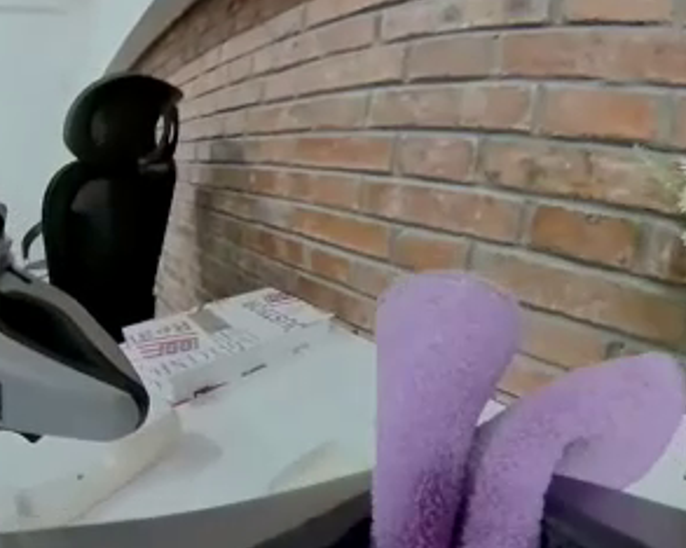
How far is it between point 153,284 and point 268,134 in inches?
21.97

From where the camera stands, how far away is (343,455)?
0.774 ft

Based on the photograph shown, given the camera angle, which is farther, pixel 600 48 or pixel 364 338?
pixel 364 338

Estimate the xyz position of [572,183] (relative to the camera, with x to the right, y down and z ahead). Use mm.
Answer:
(211, -90, 281)

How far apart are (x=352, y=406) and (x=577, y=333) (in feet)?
0.845

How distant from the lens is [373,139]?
47.1 cm

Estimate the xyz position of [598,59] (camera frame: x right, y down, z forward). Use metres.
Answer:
(0.219, -0.207, 0.241)

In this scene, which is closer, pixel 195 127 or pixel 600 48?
pixel 600 48

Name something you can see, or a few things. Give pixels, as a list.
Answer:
- cloth [441, 443]

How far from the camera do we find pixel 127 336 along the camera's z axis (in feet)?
1.568

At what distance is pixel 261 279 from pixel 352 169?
0.364 m

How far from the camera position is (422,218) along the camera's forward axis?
1.397 feet

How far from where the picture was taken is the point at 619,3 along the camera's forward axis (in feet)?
0.702

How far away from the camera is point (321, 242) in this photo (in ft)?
1.940

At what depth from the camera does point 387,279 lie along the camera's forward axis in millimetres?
490

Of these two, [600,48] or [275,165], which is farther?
[275,165]

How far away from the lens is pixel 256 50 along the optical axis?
689 mm

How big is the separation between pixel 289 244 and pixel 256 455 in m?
0.412
